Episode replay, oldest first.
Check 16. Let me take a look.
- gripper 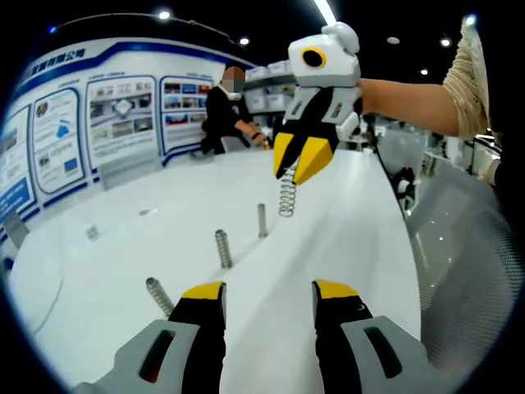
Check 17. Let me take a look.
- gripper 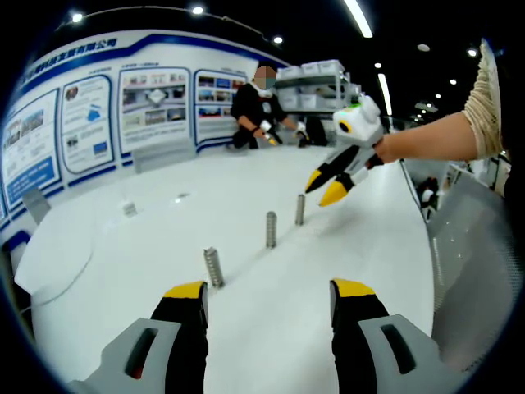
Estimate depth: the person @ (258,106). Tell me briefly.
Somewhere near 1.321 m.

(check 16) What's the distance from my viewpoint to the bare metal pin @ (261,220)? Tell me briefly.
I'd estimate 0.279 m.

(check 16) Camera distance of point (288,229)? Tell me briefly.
It's about 0.310 m away.

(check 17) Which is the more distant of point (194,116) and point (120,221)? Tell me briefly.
I'd go with point (194,116).

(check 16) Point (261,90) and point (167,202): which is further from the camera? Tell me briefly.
Point (261,90), I'd say.

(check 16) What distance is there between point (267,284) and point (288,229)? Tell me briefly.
That's roughly 0.131 m.

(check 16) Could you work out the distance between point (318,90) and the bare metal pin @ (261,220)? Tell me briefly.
Looks like 0.208 m.

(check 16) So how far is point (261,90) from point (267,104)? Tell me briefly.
approx 0.858 m

